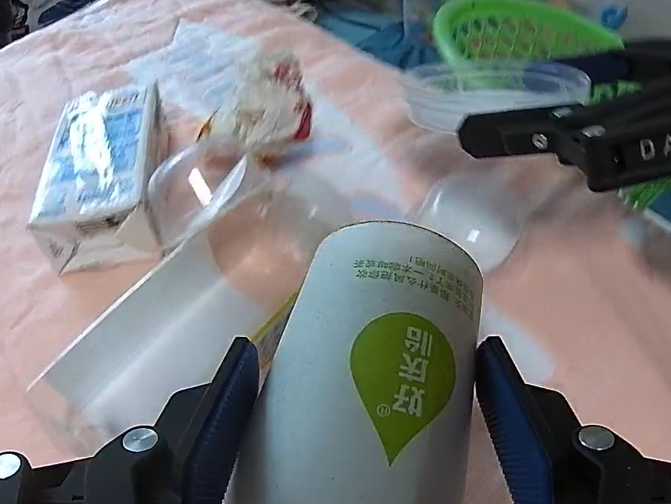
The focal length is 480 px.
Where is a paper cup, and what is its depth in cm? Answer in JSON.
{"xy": [373, 389], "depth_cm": 9.5}
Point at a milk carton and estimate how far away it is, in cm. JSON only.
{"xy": [99, 177], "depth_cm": 21.3}
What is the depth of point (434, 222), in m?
0.260
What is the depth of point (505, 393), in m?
0.096
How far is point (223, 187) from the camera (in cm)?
20.6
